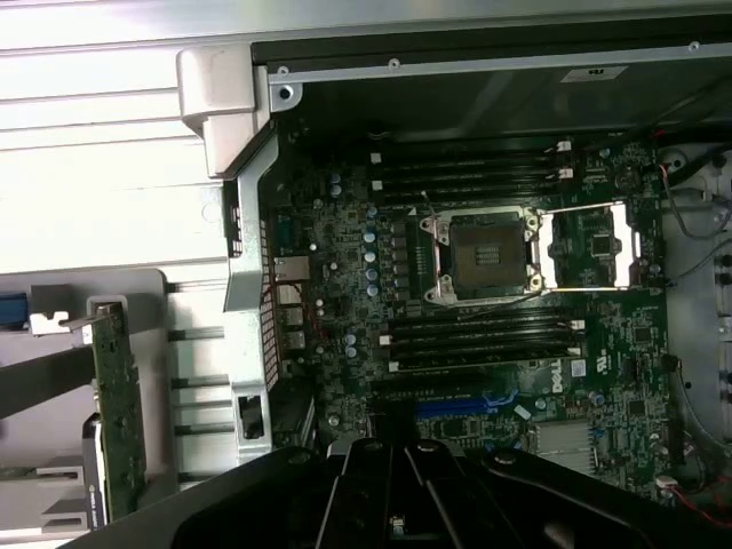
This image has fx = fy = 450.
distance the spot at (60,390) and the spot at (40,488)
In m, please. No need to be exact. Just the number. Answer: 0.11
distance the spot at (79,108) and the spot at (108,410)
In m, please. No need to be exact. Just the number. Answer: 0.24
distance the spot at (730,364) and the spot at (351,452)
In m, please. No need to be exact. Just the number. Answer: 0.40
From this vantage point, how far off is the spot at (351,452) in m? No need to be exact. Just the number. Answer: 0.11
